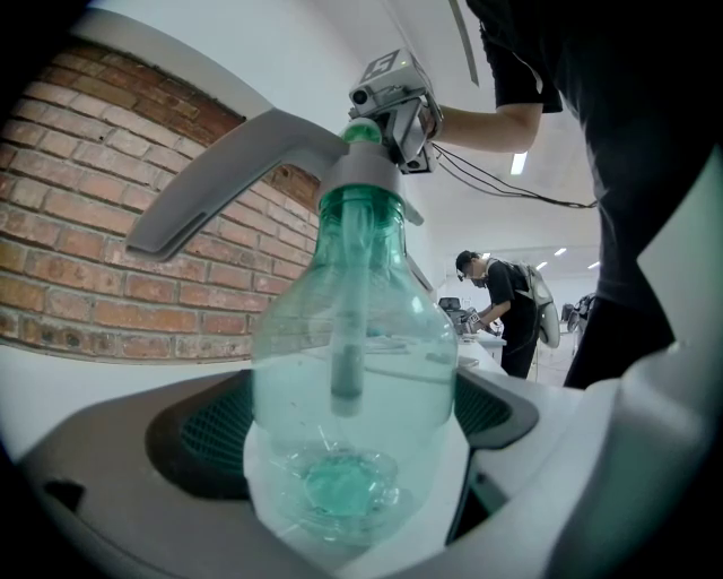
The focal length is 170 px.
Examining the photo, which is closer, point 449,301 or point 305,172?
point 305,172

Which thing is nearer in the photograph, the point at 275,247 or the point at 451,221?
the point at 275,247

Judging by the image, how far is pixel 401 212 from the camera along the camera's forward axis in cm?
11.4

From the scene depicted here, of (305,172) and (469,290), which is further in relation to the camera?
(469,290)

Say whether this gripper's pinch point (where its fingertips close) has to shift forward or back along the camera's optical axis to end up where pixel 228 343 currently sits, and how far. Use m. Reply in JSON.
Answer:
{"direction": "forward", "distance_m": 0.243}

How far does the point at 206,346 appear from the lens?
0.997 ft

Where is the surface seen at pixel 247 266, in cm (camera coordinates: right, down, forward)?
(-29.8, -5.9, 41.5)

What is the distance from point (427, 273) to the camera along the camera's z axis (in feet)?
6.84

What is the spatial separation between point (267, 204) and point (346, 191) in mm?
507

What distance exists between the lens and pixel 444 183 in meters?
2.07

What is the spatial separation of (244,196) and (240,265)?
0.661 feet

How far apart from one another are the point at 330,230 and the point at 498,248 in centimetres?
346.3

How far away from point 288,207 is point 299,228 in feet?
0.28

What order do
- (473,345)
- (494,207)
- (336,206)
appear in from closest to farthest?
1. (336,206)
2. (473,345)
3. (494,207)

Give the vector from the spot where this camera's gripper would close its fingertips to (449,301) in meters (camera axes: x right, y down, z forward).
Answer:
(1.301, 0.139, 2.174)

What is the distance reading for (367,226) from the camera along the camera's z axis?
0.294ft

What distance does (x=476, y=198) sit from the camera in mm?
2153

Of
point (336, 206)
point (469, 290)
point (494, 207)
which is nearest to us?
point (336, 206)

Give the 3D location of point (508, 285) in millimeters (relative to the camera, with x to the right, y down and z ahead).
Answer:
(1070, -18, 980)

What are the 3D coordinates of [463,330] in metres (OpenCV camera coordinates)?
(0.859, 0.348, 1.238)

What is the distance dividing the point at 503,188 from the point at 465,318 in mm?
2181

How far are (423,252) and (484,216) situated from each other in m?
1.59

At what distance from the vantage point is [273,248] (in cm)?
48.9

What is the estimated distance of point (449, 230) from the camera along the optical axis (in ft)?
8.73

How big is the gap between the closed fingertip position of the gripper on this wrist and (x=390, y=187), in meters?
0.12

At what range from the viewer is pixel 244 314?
1.308 ft

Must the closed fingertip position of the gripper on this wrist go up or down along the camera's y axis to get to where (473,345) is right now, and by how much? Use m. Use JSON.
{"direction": "down", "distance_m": 0.217}
